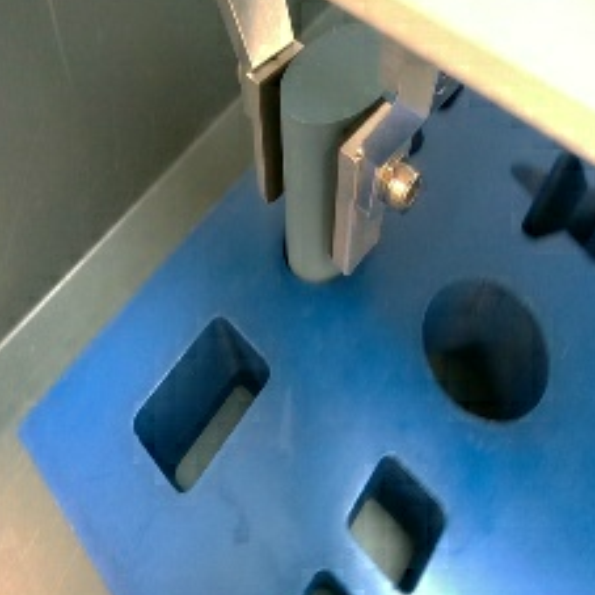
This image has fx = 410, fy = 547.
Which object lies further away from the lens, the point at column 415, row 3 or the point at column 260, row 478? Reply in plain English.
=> The point at column 260, row 478 is the farther one.
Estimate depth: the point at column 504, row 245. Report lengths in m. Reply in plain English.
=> 0.161 metres from the camera.
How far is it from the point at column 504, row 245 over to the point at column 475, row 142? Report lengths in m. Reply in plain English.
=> It's about 0.043 metres.
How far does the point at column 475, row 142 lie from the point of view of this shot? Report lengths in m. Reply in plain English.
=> The depth is 0.183 metres.
